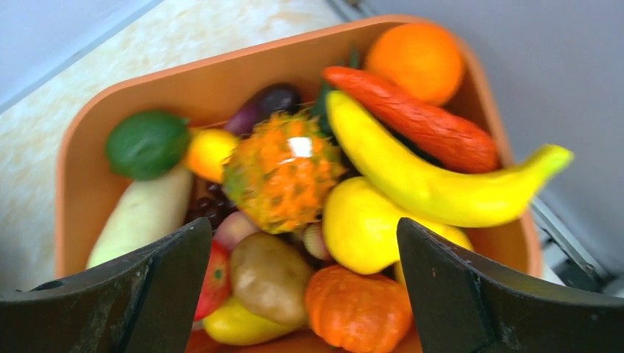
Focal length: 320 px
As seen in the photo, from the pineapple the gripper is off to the right.
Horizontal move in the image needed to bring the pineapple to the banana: right.
